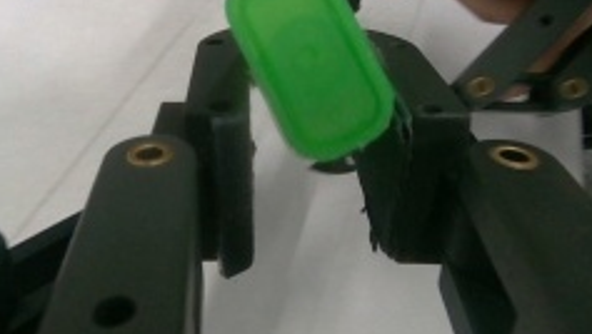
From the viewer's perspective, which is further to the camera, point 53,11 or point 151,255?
point 53,11

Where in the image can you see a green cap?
(310, 58)

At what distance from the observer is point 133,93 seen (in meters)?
0.194

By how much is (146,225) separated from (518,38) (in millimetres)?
109

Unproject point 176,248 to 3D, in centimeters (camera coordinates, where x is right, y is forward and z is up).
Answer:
(-1.4, 6.3, -0.9)

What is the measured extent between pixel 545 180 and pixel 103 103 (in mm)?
152

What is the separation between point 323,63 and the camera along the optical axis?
8.4cm

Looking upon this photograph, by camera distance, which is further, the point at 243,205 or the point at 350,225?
the point at 350,225

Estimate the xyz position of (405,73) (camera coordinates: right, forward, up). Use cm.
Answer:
(1.9, 9.6, 1.7)

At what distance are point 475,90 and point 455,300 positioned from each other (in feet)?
0.223

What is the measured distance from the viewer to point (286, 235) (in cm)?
19.1

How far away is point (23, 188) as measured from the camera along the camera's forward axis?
0.161m

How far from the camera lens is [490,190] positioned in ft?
0.245

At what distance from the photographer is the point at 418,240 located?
9.5cm

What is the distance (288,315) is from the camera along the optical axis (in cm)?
17.7

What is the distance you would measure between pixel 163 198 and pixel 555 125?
277 millimetres

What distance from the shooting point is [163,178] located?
75 mm

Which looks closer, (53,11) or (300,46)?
(300,46)
